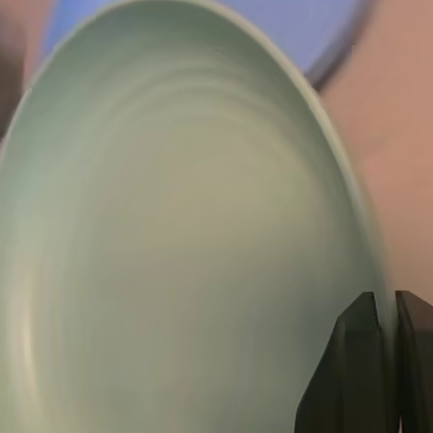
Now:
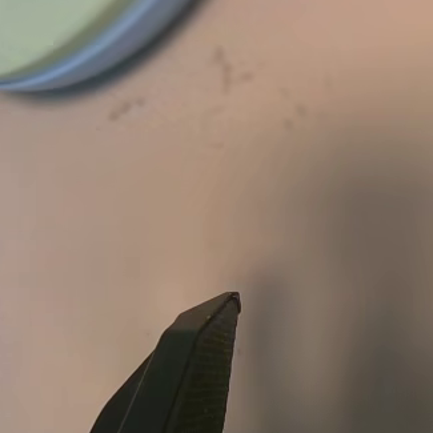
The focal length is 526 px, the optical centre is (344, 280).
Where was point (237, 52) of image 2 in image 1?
[343, 141]
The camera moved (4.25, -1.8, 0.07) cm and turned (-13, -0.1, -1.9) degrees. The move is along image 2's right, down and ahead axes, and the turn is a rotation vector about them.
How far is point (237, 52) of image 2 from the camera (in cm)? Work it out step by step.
Same point in image 1: (343, 141)
Lens distortion: small
Corrected for the turn = (343, 141) rotated by (13, 0.1, 1.9) degrees = (351, 3)
Disparity in x = 351 − 237 = 114 px
Pixels from centre = 351 − 344 = 7 px
Depth = (focal length × move right − pixels from centre × move ahead) / disparity = (526 × 4.25 − 7 × 0.07) / 114 = (2235.5 − 0.49) / 114 = 2235.01 / 114 = 19.6 cm
